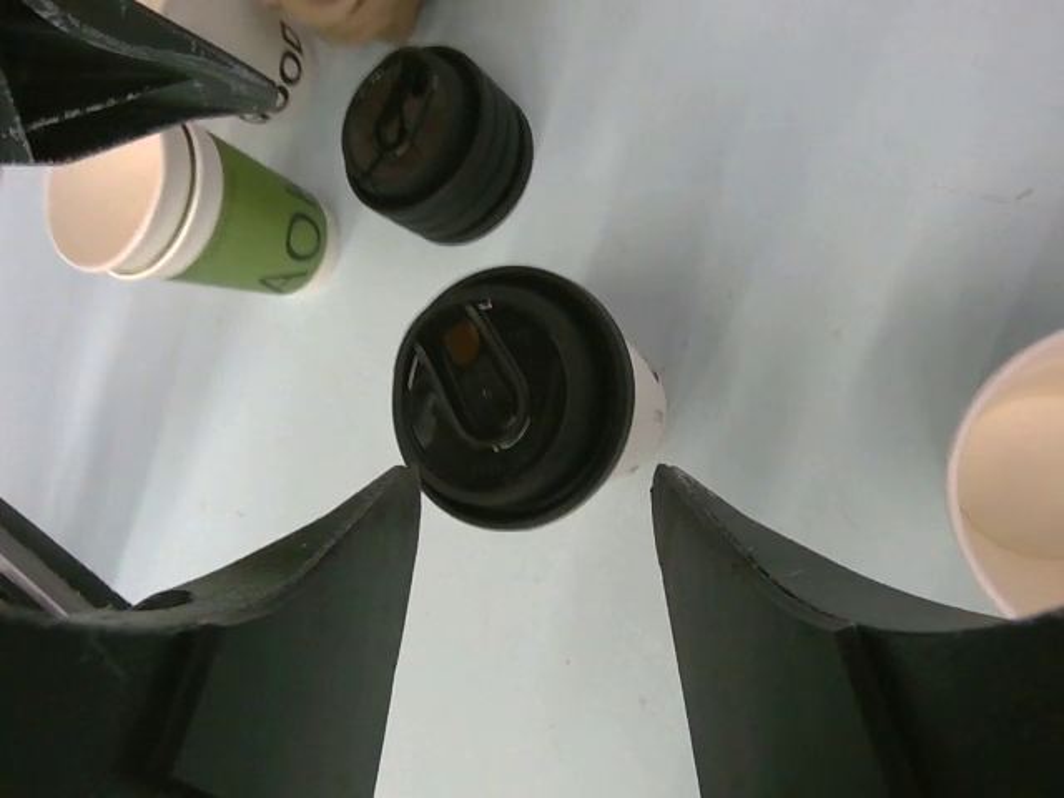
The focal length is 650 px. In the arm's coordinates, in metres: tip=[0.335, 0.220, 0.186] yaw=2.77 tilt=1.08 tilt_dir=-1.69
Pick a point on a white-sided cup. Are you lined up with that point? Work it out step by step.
White-sided cup: pixel (1006, 456)
Going straight down, the gripper lands at: (615, 479)
Error right in the image ≈ 0.120 m
Error up in the image ≈ 0.008 m
Image right, in the arm's axes = (cos(yaw), sin(yaw)) = (cos(2.77), sin(2.77)) = (-0.932, 0.363)
Image up, in the arm's axes = (-sin(yaw), cos(yaw)) = (-0.363, -0.932)
Move = error right × image right + error up × image up = 0.120 × (-0.932, 0.363) + 0.008 × (-0.363, -0.932) = (-0.115, 0.036) m
Goal = tip + move = (0.335, 0.220) + (-0.115, 0.036) = (0.220, 0.256) m
Distance to move = √((-0.115)² + 0.036²) = 0.121 m
Lined up (within 0.02 m)? 0.121 ≥ 0.02, so no
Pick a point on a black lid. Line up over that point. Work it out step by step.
Black lid: pixel (516, 386)
Going straight down, the gripper lands at: (615, 479)
Error right in the image ≈ -0.027 m
Error up in the image ≈ 0.029 m
Image right, in the arm's axes = (cos(yaw), sin(yaw)) = (cos(2.77), sin(2.77)) = (-0.932, 0.363)
Image up, in the arm's axes = (-sin(yaw), cos(yaw)) = (-0.363, -0.932)
Move = error right × image right + error up × image up = -0.027 × (-0.932, 0.363) + 0.029 × (-0.363, -0.932) = (0.015, -0.037) m
Goal = tip + move = (0.335, 0.220) + (0.015, -0.037) = (0.350, 0.183) m
Distance to move = √(0.015² + (-0.037)²) = 0.040 m
Already lined up (within 0.02 m)? 0.040 ≥ 0.02, so no
